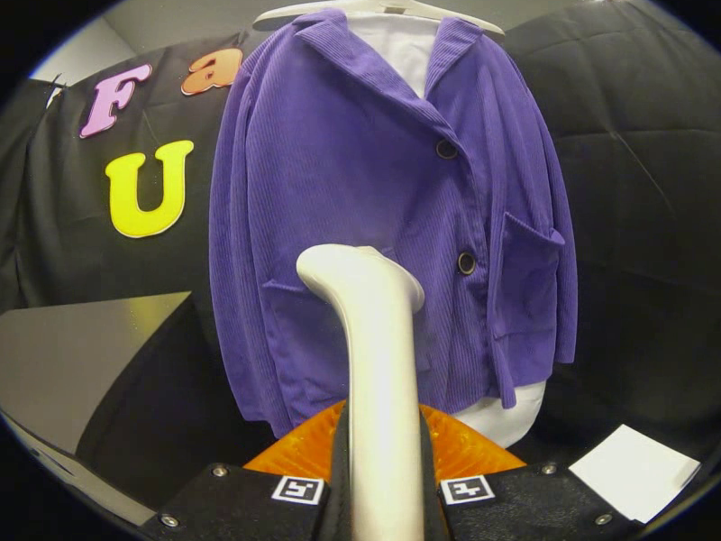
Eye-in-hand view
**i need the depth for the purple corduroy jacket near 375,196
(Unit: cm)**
~26.4 centimetres.

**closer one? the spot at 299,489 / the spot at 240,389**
The spot at 299,489.

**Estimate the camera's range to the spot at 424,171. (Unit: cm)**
~26.3 centimetres.

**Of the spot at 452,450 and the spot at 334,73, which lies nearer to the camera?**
The spot at 452,450.

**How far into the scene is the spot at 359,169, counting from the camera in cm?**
~25.9 centimetres.

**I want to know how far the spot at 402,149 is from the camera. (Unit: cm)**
~25.9 centimetres.

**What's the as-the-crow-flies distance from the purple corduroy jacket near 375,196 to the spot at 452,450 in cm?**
~23.7 centimetres.

